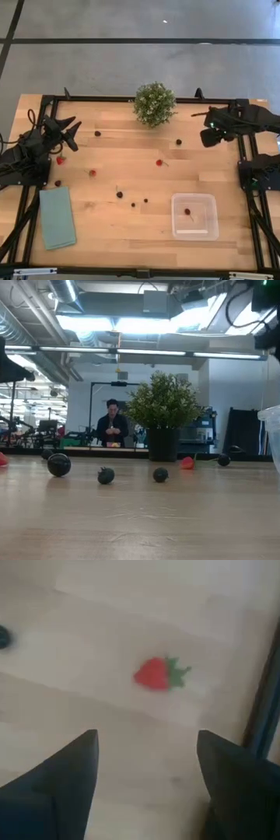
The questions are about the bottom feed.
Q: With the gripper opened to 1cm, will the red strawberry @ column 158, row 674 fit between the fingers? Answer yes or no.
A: No.
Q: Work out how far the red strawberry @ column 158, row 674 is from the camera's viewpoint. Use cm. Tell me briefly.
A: Its depth is about 26cm.
